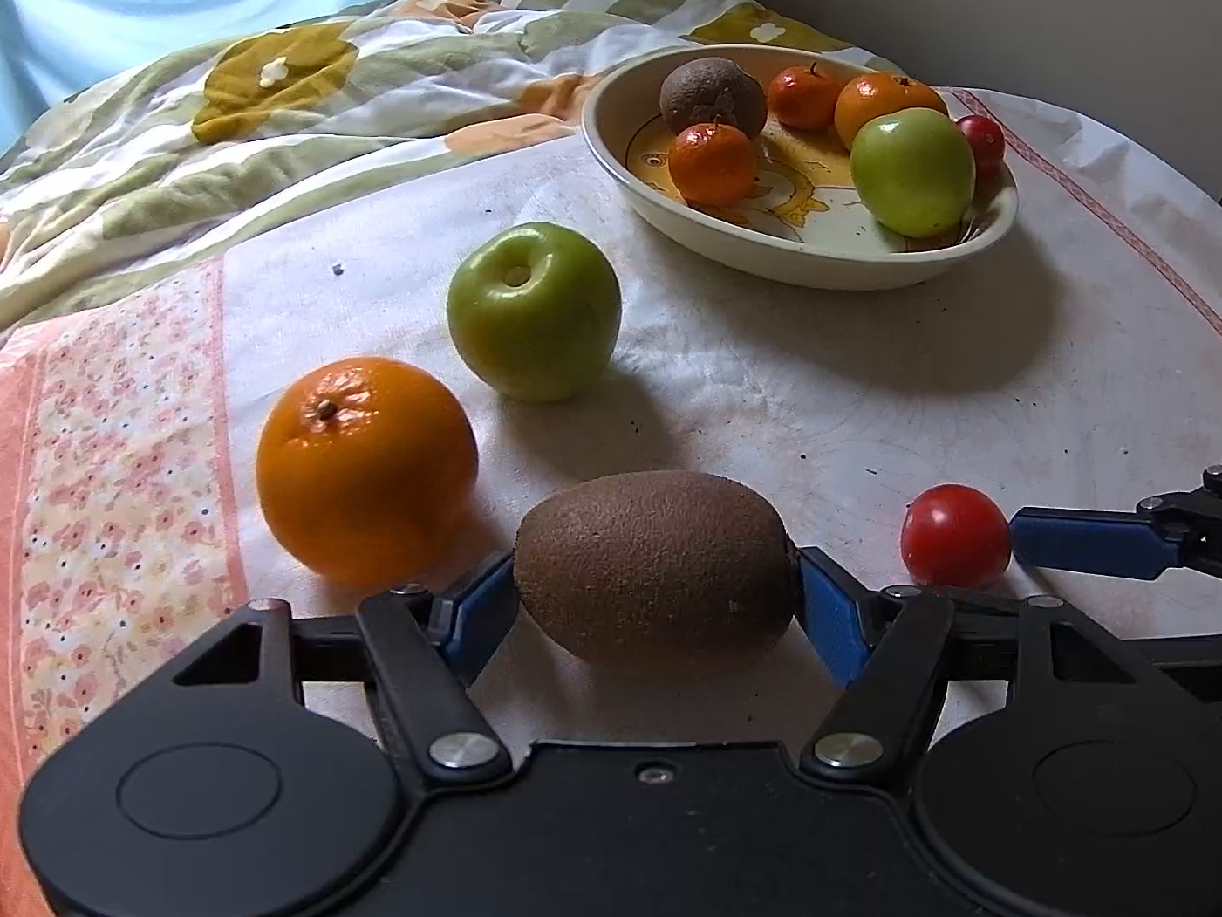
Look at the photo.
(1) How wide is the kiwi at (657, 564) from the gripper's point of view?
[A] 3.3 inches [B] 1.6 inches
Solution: B
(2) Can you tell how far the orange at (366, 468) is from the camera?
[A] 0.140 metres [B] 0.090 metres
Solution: A
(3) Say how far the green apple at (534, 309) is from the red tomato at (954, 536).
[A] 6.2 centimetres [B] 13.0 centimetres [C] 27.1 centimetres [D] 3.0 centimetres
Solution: B
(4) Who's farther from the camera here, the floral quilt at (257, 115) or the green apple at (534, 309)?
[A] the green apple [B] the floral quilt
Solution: B
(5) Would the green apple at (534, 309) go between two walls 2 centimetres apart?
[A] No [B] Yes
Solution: A
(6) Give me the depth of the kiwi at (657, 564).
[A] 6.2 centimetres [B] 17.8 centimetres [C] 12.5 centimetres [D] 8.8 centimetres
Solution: C
